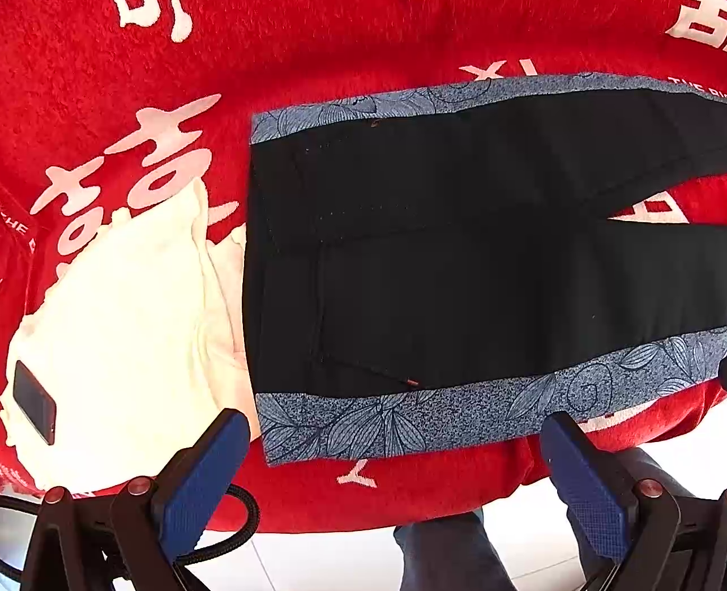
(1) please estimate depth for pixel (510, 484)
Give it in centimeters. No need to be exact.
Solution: Depth: 28cm.
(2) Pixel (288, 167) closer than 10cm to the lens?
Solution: nope
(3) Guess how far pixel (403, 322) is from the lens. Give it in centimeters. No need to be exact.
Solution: I'd say 28cm.
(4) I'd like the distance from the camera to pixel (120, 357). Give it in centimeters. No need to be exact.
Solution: 31cm or so.
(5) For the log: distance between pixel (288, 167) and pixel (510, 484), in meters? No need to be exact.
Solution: About 0.39m.
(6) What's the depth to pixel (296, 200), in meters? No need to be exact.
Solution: Its depth is about 0.32m.
